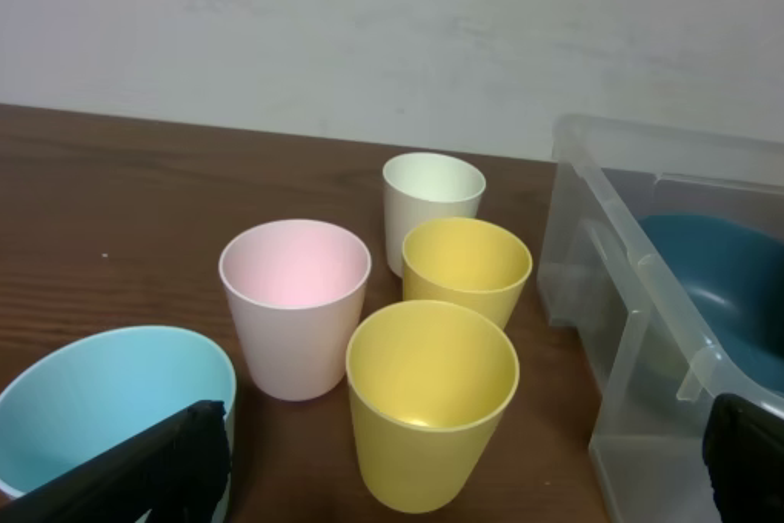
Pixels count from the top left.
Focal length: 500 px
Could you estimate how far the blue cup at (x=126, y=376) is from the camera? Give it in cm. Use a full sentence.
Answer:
Relative to the camera, the blue cup at (x=126, y=376) sits at a depth of 20.8 centimeters.
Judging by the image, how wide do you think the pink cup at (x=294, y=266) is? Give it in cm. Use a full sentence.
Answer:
To grasp the pink cup at (x=294, y=266), the gripper must open about 6.8 centimeters.
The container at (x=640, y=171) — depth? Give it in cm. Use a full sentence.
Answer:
The container at (x=640, y=171) sits 38.9 centimeters from the camera.
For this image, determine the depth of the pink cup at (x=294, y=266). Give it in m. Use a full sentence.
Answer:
The camera is separated from the pink cup at (x=294, y=266) by 0.295 meters.
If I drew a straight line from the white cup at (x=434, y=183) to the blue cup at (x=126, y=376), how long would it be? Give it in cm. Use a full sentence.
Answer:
The actual distance between the white cup at (x=434, y=183) and the blue cup at (x=126, y=376) is close to 24.1 centimeters.
